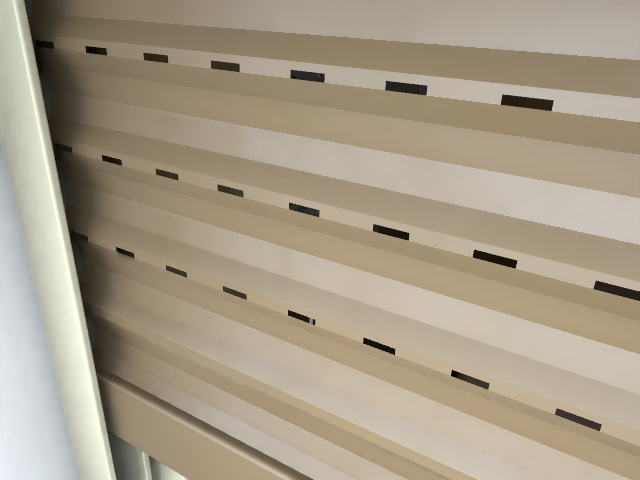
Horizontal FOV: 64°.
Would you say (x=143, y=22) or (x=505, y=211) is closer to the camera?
(x=505, y=211)

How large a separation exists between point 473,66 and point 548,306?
7.6 centimetres

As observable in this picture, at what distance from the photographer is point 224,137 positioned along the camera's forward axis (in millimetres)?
202

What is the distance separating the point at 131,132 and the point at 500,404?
18.6 cm

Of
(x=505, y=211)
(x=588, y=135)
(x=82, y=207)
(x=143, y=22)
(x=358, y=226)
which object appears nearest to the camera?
(x=588, y=135)

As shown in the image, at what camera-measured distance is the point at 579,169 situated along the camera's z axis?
0.141m

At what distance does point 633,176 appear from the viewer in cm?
13.5

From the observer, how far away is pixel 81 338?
0.896 ft

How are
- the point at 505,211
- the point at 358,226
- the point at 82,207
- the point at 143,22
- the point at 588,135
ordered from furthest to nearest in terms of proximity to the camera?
the point at 82,207 > the point at 143,22 > the point at 358,226 > the point at 505,211 > the point at 588,135

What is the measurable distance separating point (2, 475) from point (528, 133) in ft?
1.068

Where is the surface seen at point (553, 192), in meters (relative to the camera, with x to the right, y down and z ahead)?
(0.067, -0.014, 0.147)

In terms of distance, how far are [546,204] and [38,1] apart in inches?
8.98

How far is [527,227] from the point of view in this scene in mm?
151

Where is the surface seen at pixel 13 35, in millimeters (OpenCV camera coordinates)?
(-126, -84, 211)

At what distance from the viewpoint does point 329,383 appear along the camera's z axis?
219 mm

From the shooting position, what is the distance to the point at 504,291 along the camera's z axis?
0.164m

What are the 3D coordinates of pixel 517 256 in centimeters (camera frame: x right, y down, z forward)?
(5.8, 0.5, 15.1)

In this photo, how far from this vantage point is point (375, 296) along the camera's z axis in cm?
19.1

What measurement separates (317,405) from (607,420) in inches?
4.35

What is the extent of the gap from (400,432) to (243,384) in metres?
0.080

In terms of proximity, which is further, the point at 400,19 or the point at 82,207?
the point at 82,207

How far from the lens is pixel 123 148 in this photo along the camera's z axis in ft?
0.742

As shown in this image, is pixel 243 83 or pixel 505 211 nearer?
pixel 505 211
